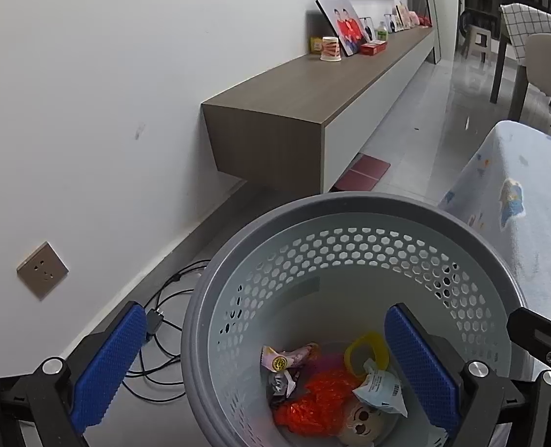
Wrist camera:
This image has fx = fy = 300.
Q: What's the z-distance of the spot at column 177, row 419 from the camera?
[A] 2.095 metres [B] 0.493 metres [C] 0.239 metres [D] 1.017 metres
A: [B]
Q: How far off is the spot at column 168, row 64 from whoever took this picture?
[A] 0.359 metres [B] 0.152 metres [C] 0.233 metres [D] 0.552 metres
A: [D]
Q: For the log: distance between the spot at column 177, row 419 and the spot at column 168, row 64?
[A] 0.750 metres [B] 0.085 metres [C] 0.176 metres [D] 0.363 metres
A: [A]
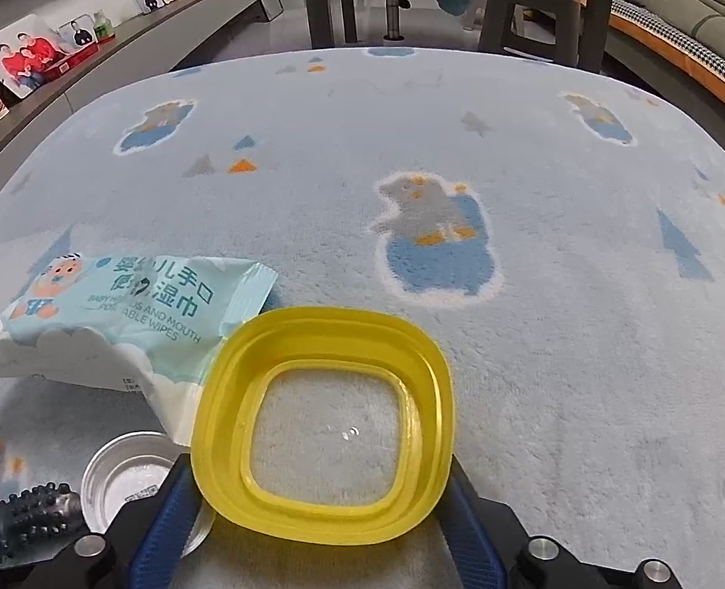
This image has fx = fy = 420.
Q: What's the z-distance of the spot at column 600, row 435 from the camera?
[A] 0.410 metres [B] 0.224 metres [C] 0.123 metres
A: [C]
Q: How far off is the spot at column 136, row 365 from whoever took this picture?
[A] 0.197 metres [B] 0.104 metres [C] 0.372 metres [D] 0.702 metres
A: [B]
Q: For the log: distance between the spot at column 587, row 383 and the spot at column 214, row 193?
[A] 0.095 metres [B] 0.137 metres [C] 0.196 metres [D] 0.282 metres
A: [C]
